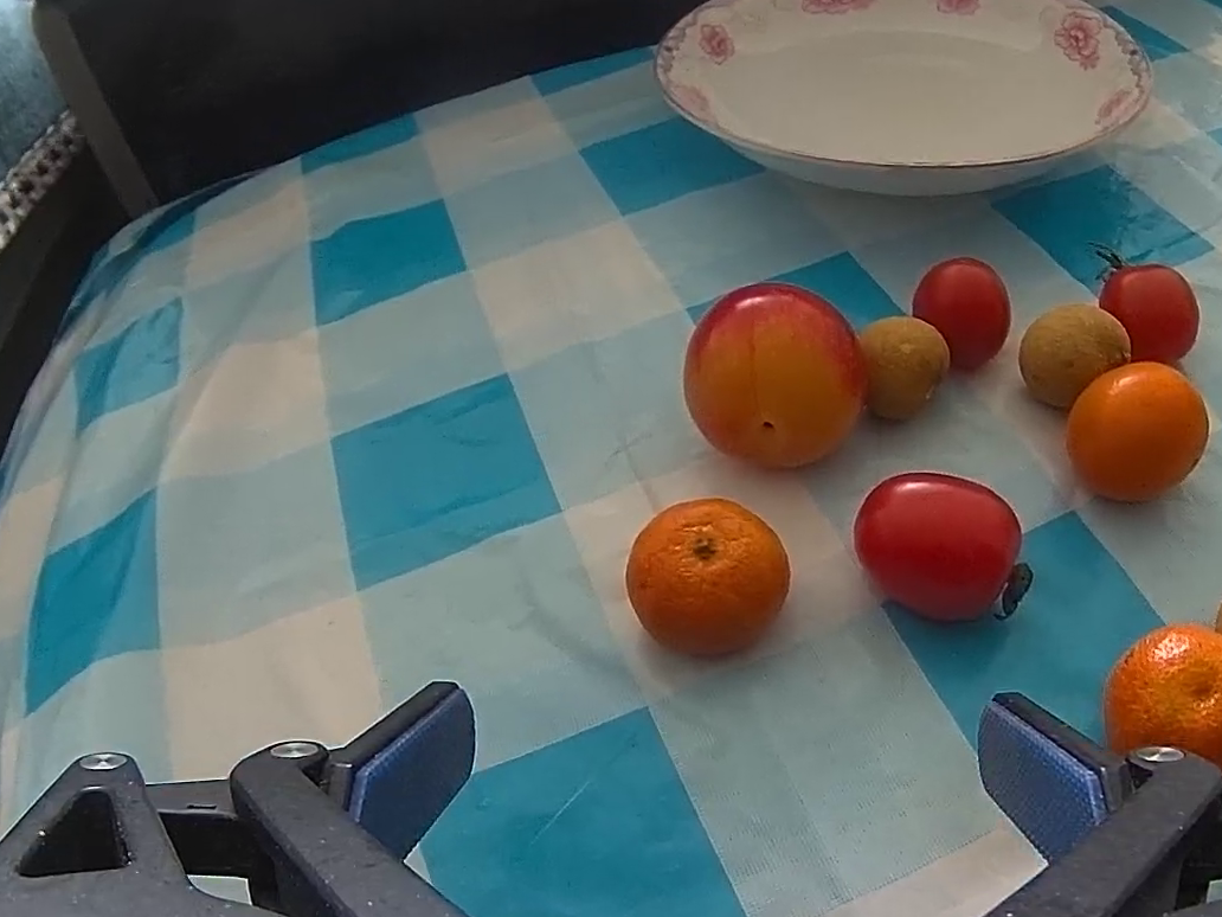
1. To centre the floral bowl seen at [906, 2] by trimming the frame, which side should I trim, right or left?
Left
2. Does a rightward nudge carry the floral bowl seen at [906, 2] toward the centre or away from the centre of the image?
Away from the centre
